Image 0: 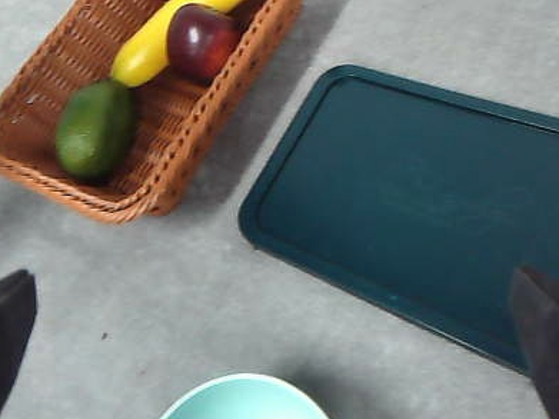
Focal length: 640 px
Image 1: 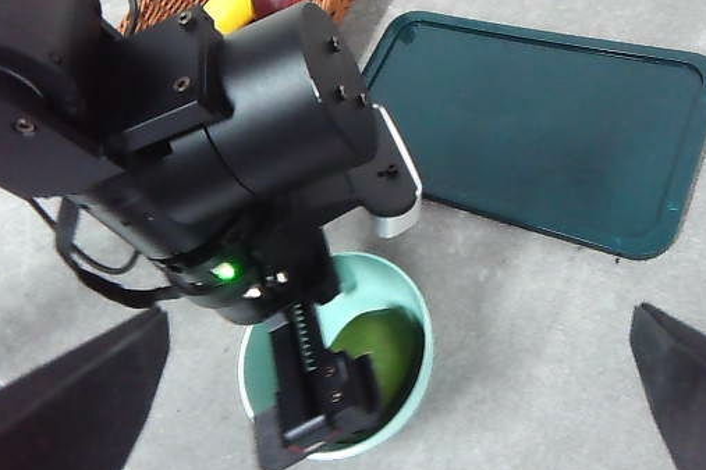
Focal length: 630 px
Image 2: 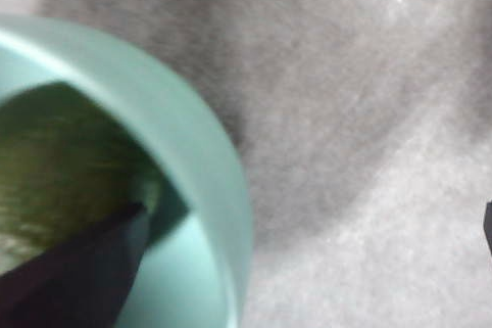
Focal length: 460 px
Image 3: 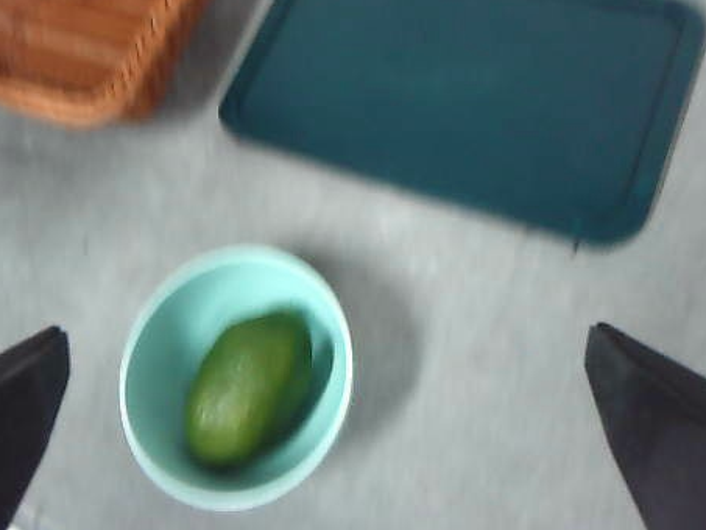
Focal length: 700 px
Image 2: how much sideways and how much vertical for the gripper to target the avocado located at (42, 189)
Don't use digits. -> Seven centimetres to the left / one centimetre up.
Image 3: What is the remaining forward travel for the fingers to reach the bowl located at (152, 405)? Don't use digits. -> Nineteen centimetres.
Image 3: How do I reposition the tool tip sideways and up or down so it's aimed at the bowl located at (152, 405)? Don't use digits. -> Nine centimetres to the left / seventeen centimetres down.
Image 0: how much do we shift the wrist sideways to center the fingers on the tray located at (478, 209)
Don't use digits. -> Thirteen centimetres to the right.
